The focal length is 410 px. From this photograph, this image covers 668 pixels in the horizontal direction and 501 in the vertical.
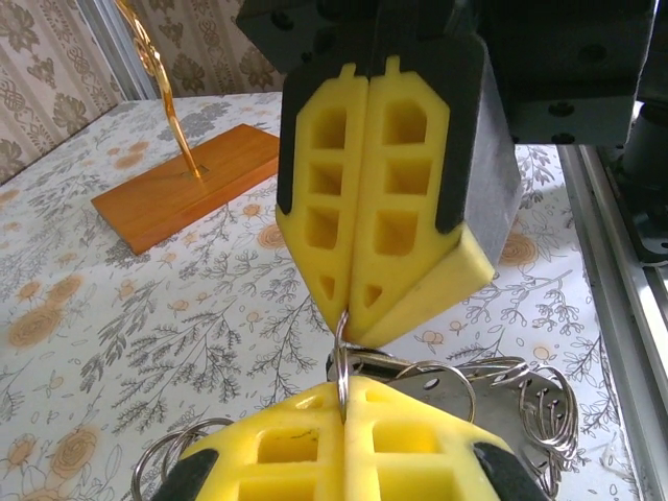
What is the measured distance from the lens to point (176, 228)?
408 mm

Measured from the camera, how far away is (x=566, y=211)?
0.34 m

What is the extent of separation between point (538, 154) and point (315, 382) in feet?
1.06

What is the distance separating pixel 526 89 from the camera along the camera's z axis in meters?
0.11

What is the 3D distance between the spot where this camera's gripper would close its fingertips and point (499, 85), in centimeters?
9.0

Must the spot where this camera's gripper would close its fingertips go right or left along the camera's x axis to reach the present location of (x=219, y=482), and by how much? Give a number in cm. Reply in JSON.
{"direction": "left", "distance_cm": 1.8}

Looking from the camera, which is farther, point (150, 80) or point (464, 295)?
point (150, 80)

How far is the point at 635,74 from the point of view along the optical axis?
0.323 ft

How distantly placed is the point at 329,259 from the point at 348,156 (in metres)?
0.03

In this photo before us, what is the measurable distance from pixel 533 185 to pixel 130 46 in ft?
2.40

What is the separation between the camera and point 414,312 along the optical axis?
0.10 metres

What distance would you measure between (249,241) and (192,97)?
0.44 meters

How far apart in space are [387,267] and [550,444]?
0.18 meters

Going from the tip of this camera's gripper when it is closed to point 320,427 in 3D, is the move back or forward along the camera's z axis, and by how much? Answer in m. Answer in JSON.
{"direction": "back", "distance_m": 0.023}

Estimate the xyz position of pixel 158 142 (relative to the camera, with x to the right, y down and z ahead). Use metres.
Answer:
(-0.259, -0.157, 0.584)

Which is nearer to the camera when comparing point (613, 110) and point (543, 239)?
point (613, 110)

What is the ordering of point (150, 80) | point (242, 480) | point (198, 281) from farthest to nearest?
point (150, 80)
point (198, 281)
point (242, 480)

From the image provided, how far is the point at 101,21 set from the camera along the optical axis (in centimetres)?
68.5

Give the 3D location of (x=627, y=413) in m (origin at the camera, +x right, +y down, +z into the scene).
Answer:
(0.159, 0.089, 0.221)

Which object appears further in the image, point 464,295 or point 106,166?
point 106,166

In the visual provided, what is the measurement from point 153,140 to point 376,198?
59.3 centimetres

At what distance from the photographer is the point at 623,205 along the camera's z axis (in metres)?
0.33

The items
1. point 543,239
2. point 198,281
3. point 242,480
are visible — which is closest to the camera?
point 242,480

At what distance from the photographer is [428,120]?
0.08 metres

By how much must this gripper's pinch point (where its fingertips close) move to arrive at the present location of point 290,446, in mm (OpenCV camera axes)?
(-10, 1, -19)

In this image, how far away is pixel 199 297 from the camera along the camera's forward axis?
0.34 meters

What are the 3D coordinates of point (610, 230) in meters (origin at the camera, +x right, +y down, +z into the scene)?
(0.218, -0.017, 0.321)
